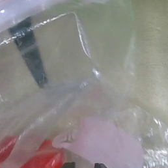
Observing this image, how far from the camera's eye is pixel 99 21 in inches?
7.81

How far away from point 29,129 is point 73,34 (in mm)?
74

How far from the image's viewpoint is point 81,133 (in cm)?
19.6

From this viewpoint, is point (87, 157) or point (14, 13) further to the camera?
point (87, 157)

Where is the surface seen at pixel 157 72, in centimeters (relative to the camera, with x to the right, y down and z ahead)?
(5.1, -0.8, 19.5)

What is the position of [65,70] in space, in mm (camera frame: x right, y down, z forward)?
(-13, -9, 202)

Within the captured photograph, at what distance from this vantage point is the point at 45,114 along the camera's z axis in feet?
0.659

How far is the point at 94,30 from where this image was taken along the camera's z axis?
199 mm

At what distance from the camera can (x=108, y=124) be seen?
19.8 cm

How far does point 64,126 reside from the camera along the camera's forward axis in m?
0.199

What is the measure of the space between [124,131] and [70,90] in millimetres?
48

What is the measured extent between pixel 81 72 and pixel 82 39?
2.3 centimetres

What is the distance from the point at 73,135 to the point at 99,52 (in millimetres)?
61

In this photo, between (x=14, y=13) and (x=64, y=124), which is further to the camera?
(x=64, y=124)

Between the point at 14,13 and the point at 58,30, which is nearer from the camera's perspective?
the point at 14,13

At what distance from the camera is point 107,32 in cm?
19.8

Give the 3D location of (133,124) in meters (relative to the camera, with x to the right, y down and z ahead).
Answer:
(0.035, 0.029, 0.197)

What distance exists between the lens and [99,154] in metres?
0.192

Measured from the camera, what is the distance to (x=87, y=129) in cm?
19.7

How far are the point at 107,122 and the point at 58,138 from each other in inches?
1.44

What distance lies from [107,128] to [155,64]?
55mm
